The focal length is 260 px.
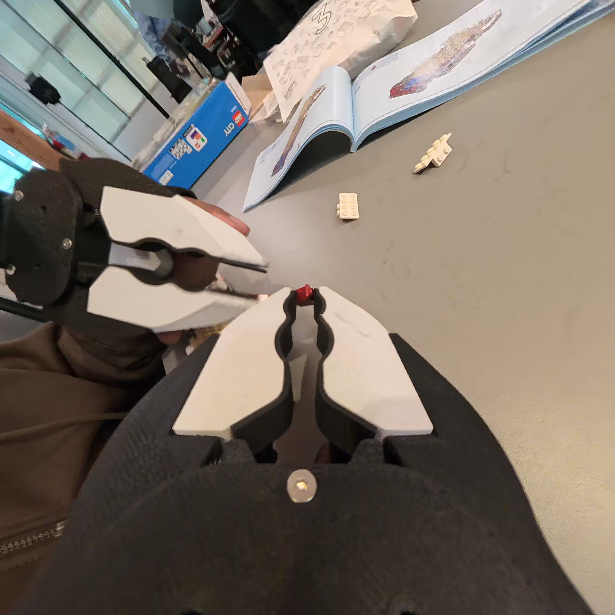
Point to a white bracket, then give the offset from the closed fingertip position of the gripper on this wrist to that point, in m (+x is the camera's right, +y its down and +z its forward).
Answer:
(432, 153), offset (0.098, -0.110, 0.055)

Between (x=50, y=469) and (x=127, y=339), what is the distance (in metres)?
0.11

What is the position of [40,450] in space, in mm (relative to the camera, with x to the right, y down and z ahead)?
(-205, 110, 198)

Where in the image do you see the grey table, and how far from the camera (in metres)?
(466, 299), 0.147 metres

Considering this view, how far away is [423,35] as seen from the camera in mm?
301

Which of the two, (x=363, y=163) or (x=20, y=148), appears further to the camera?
(x=20, y=148)

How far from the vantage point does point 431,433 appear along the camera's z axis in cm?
6.3

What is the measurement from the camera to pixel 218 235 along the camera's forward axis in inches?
4.85

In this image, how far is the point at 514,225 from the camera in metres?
0.15

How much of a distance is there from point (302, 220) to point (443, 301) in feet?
0.56

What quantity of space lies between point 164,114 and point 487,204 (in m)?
3.68

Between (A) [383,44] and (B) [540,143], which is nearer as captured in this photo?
(B) [540,143]

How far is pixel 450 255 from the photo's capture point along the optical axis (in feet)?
0.54

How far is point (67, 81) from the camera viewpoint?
4.72m

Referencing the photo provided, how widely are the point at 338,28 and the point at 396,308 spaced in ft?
1.24

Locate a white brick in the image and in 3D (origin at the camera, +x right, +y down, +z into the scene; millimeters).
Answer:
(348, 206), at (37, -90, 230)

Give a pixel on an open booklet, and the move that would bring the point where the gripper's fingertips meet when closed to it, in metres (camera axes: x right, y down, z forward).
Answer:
(416, 83), offset (0.105, -0.207, 0.104)

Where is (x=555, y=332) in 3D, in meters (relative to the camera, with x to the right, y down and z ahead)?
(0.115, 0.011, 0.119)

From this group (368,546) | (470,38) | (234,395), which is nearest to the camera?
(368,546)

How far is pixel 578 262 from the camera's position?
12.6 cm

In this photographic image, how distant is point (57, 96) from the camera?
3.82 meters
